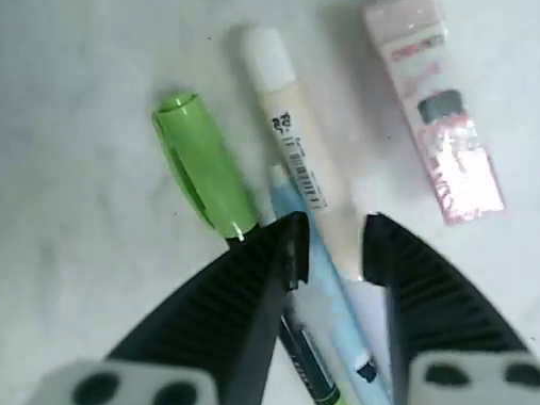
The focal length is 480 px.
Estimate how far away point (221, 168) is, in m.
0.140
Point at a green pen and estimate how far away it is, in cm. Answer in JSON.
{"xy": [201, 164], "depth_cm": 13.8}
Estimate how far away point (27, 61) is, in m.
0.132
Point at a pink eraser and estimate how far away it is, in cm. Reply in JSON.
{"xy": [438, 106], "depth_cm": 12.3}
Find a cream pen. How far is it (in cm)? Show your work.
Location: (287, 142)
Endpoints: (285, 163), (326, 144)
Apparent size = √((326 − 285)² + (163 − 144)²) = 45 px
Physical size ≈ 1.3 cm
Depth = focal length × physical size ÷ apparent size = 480 × 1.3 ÷ 45 = 13.9 cm
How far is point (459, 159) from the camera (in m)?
0.128
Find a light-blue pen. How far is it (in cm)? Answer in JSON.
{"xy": [341, 317], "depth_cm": 16.0}
